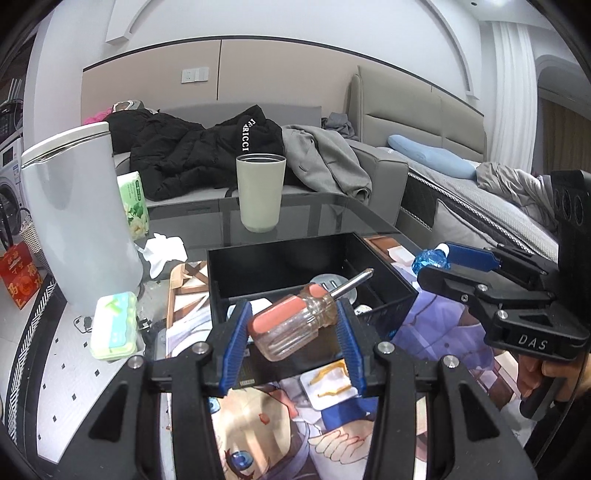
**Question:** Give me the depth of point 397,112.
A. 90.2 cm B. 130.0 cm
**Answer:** B.

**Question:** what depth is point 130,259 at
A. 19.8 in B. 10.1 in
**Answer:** B.

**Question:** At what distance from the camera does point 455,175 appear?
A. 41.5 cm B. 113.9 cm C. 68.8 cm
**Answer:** B.

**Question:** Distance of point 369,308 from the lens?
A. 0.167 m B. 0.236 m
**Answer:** B.

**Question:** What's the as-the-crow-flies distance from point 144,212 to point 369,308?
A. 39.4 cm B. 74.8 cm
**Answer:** A.

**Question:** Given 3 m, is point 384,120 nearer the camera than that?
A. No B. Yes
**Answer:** B.

